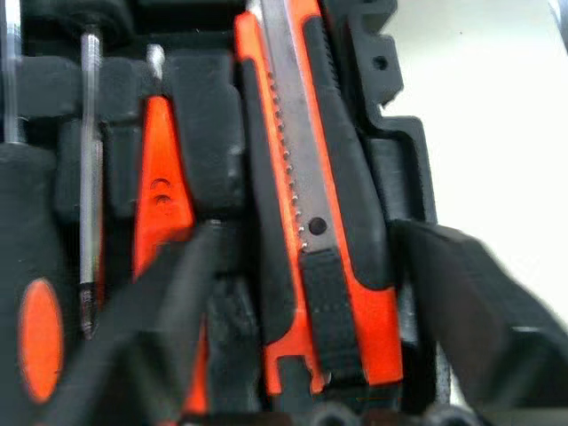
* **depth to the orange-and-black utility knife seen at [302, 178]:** 102 millimetres
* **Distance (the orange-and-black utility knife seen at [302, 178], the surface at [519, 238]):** 84 millimetres
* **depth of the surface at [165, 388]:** 68 millimetres
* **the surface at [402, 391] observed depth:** 97 millimetres
